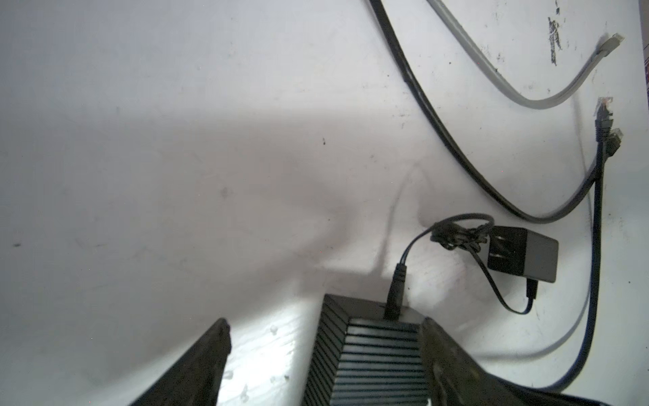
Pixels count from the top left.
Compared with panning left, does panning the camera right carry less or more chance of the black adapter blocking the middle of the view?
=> more
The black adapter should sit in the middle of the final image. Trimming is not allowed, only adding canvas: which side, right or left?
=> right
